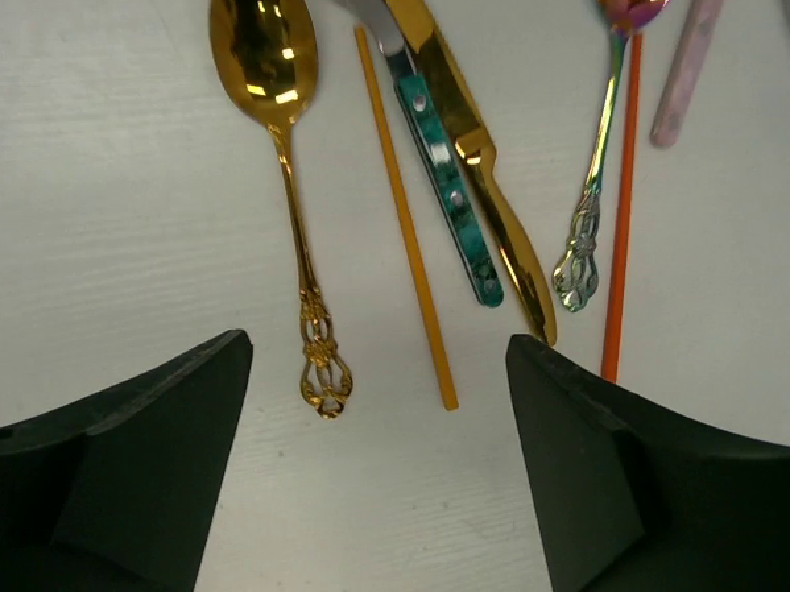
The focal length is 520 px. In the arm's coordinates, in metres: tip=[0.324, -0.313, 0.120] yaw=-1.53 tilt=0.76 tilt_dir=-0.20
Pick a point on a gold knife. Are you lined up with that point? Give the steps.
Gold knife: at (456, 107)
Going straight down, the gripper lands at: (340, 288)
Error right in the image ~ 0.052 m
Error up in the image ~ 0.083 m
Image right, in the arm's axes = (cos(yaw), sin(yaw)) = (cos(-1.53), sin(-1.53)) = (0.041, -0.999)
Image up, in the arm's axes = (-sin(yaw), cos(yaw)) = (0.999, 0.041)
Move = error right * image right + error up * image up = 0.052 * (0.041, -0.999) + 0.083 * (0.999, 0.041) = (0.085, -0.049) m
Goal = tip + move = (0.324, -0.313) + (0.085, -0.049) = (0.409, -0.362) m
Length of the move = sqrt(0.085**2 + (-0.049)**2) = 0.098 m
Lined up (within 0.02 m)? 0.098 >= 0.02, so no
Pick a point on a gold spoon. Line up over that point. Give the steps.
Gold spoon: at (260, 21)
Going straight down, the gripper lands at: (340, 288)
Error right in the image ~ -0.033 m
Error up in the image ~ 0.108 m
Image right, in the arm's axes = (cos(yaw), sin(yaw)) = (cos(-1.53), sin(-1.53)) = (0.041, -0.999)
Image up, in the arm's axes = (-sin(yaw), cos(yaw)) = (0.999, 0.041)
Move = error right * image right + error up * image up = -0.033 * (0.041, -0.999) + 0.108 * (0.999, 0.041) = (0.107, 0.037) m
Goal = tip + move = (0.324, -0.313) + (0.107, 0.037) = (0.431, -0.276) m
Length of the move = sqrt(0.107**2 + 0.037**2) = 0.113 m
Lined up before the move (within 0.02 m)? 0.113 >= 0.02, so no
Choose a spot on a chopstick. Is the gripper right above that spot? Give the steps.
Chopstick: at (412, 248)
Going straight down, the gripper lands at: (340, 288)
Error right in the image ~ 0.034 m
Error up in the image ~ 0.019 m
Image right, in the arm's axes = (cos(yaw), sin(yaw)) = (cos(-1.53), sin(-1.53)) = (0.041, -0.999)
Image up, in the arm's axes = (-sin(yaw), cos(yaw)) = (0.999, 0.041)
Move = error right * image right + error up * image up = 0.034 * (0.041, -0.999) + 0.019 * (0.999, 0.041) = (0.020, -0.033) m
Goal = tip + move = (0.324, -0.313) + (0.020, -0.033) = (0.344, -0.346) m
Length of the move = sqrt(0.020**2 + (-0.033)**2) = 0.039 m
Lined up (within 0.02 m)? 0.039 >= 0.02, so no
